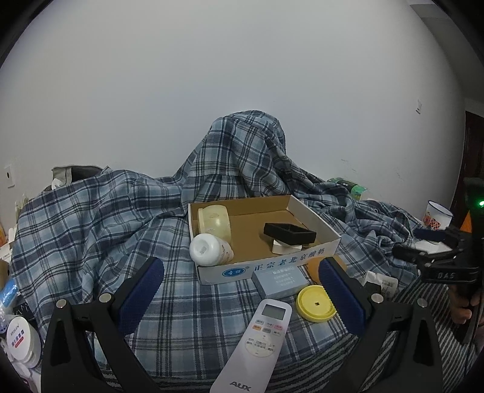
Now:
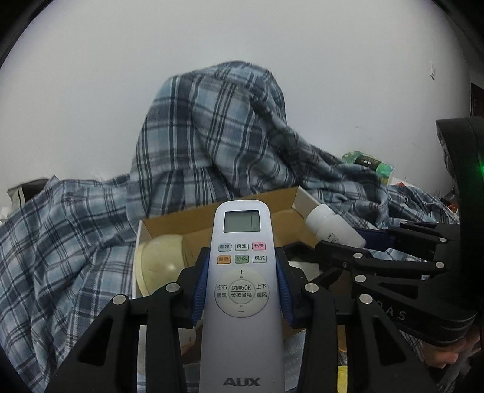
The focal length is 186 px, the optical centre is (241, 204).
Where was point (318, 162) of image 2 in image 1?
[304, 179]
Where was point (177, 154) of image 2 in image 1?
[220, 165]
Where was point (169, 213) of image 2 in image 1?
[208, 201]
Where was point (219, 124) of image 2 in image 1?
[246, 150]
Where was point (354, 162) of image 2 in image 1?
[336, 184]
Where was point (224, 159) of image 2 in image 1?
[247, 171]
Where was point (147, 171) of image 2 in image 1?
[202, 171]
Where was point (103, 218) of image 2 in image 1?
[157, 200]
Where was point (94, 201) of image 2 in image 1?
[153, 187]
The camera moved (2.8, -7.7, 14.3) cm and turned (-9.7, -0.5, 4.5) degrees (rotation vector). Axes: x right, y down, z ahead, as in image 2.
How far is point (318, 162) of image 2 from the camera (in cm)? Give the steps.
Match in image 1: (304, 179)
Lens distortion: too large to triangulate
Estimated depth ≈ 25.9 cm
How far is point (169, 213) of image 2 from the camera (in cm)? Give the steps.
Match in image 1: (208, 201)
Lens distortion: small
Corrected for the turn = (208, 201) rotated by (9.7, 0.5, -4.5) degrees = (208, 172)
Shift in y = 172 − 213 = -41 px
Pixels from centre = 172 − 204 = -32 px
Depth = (focal length × move down − pixels from centre × move ahead) / shift = (186 × (-7.7) − (-32) × 14.3) / (-41) = (-1432.2 − (-457.6)) / (-41) = -974.6 / (-41) = 23.8 cm
